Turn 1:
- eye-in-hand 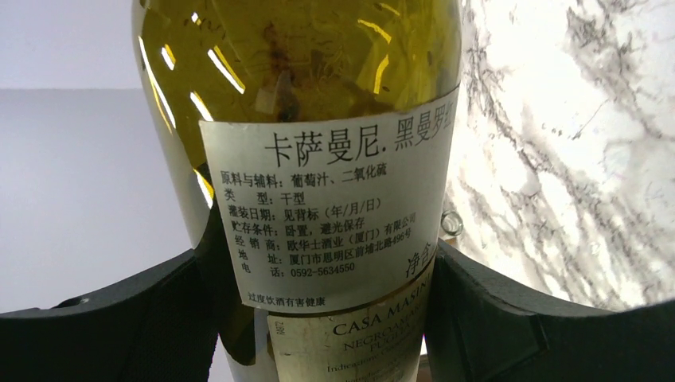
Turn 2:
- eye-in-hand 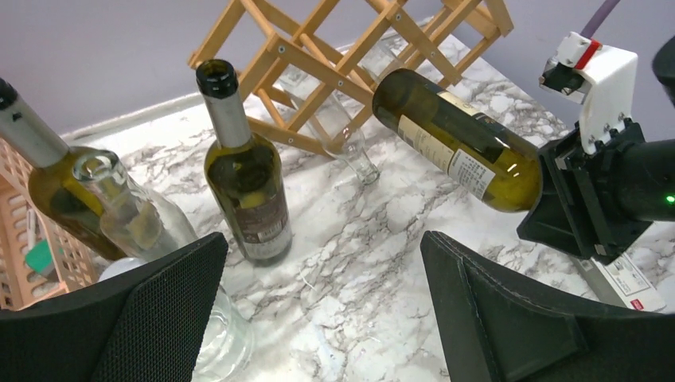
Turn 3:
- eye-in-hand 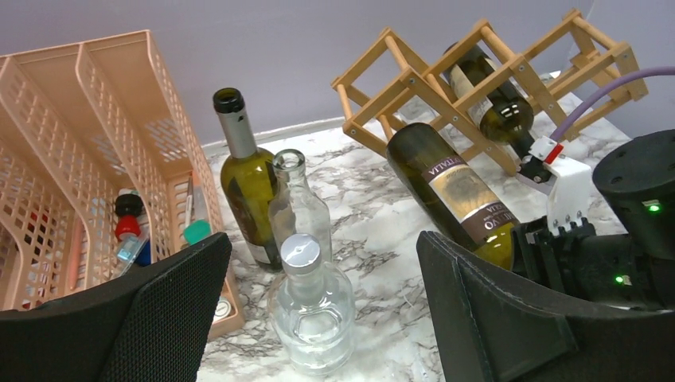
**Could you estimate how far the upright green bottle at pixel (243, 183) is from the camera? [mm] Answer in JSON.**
{"result_mm": 385}

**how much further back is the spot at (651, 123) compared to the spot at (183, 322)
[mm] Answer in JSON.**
{"result_mm": 586}

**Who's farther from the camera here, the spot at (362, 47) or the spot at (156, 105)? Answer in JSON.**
{"result": "spot at (362, 47)"}

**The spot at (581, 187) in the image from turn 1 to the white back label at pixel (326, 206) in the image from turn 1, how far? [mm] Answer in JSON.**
{"result_mm": 318}

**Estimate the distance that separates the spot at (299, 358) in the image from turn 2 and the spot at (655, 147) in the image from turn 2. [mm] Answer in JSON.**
{"result_mm": 389}

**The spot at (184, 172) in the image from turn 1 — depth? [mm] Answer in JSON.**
{"result_mm": 70}

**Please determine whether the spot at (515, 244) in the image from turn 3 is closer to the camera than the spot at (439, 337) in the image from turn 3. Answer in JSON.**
{"result": false}

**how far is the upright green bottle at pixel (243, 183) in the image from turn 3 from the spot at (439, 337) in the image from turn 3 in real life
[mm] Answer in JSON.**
{"result_mm": 305}

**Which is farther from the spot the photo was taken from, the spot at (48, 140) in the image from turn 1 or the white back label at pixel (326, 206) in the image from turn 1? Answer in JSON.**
{"result": "spot at (48, 140) in the image from turn 1"}

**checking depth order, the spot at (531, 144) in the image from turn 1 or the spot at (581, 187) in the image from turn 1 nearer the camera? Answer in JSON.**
{"result": "spot at (581, 187) in the image from turn 1"}

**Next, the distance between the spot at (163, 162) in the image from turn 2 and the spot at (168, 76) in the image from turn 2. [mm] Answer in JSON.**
{"result_mm": 166}

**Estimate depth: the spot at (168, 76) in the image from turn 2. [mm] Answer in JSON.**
{"result_mm": 609}

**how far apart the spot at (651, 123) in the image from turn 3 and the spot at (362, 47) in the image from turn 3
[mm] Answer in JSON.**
{"result_mm": 603}

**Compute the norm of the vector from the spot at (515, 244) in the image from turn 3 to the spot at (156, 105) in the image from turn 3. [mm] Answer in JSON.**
{"result_mm": 524}

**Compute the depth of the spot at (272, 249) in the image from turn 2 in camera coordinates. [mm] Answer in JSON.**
{"result_mm": 424}

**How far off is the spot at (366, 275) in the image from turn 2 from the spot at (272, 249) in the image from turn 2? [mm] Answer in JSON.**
{"result_mm": 135}

